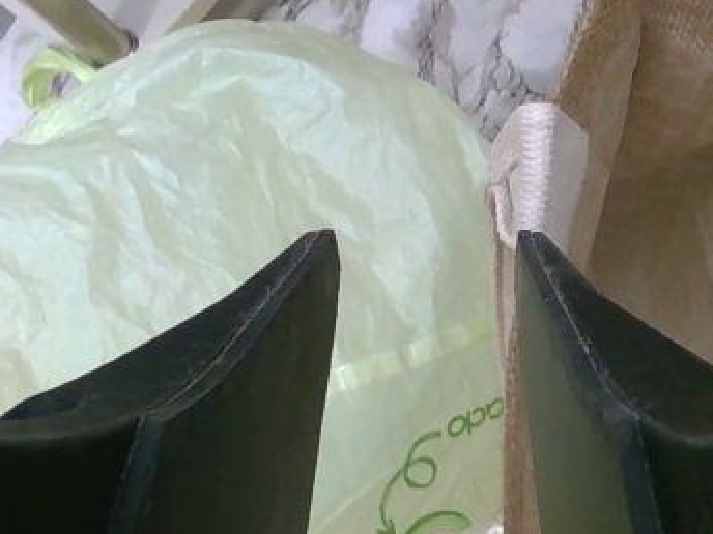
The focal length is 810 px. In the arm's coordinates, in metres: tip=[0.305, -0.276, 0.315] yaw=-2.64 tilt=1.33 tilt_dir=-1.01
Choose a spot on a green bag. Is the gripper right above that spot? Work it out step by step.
Green bag: at (179, 203)
Spot straight below the gripper: (569, 429)
Gap right in the image ≈ -0.134 m
Gap up in the image ≈ 0.072 m
Image right, in the arm's axes = (cos(yaw), sin(yaw)) = (cos(-2.64), sin(-2.64)) = (-0.877, -0.481)
Image up, in the arm's axes = (-sin(yaw), cos(yaw)) = (0.481, -0.877)
Move = gap right × image right + gap up × image up = -0.134 × (-0.877, -0.481) + 0.072 × (0.481, -0.877) = (0.152, 0.001) m
Goal = tip + move = (0.305, -0.276) + (0.152, 0.001) = (0.457, -0.275) m
Length of the move = √(0.152² + 0.001²) = 0.152 m
Lined up (within 0.02 m)? 0.152 ≥ 0.02, so no
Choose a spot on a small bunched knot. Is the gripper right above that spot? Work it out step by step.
Small bunched knot: at (54, 75)
Spot straight below the gripper: (569, 429)
Gap right in the image ≈ -0.293 m
Gap up in the image ≈ 0.206 m
Image right, in the arm's axes = (cos(yaw), sin(yaw)) = (cos(-2.64), sin(-2.64)) = (-0.877, -0.481)
Image up, in the arm's axes = (-sin(yaw), cos(yaw)) = (0.481, -0.877)
Move = gap right × image right + gap up × image up = -0.293 × (-0.877, -0.481) + 0.206 × (0.481, -0.877) = (0.356, -0.040) m
Goal = tip + move = (0.305, -0.276) + (0.356, -0.040) = (0.661, -0.316) m
Length of the move = √(0.356² + (-0.040)²) = 0.358 m
Lined up (within 0.02 m)? 0.358 ≥ 0.02, so no
